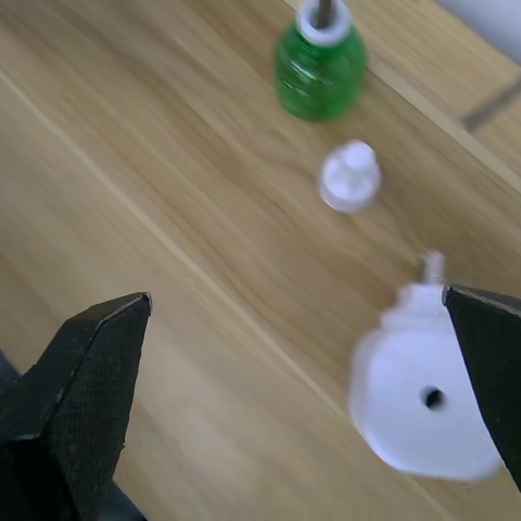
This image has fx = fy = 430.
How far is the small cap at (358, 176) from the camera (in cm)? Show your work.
Real span ~ 2.8 cm
Edge pixels: (320, 176), (380, 176)
Span in pixels = 380 - 320 = 60 px
Distance from the camera = focal length * real span / span in pixels = 430 * 2.8 / 60 = 20.1 cm
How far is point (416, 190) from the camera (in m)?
0.215
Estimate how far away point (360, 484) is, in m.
0.194
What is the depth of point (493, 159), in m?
0.218
